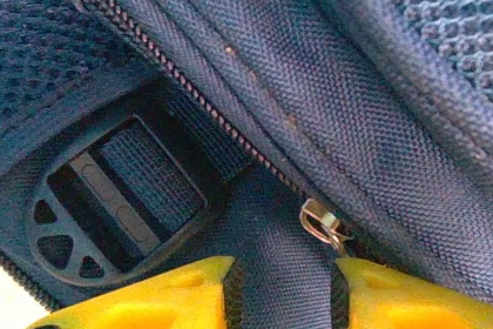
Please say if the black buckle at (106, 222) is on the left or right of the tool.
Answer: Looks like left.
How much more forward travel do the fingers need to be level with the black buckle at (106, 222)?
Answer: About 8mm.
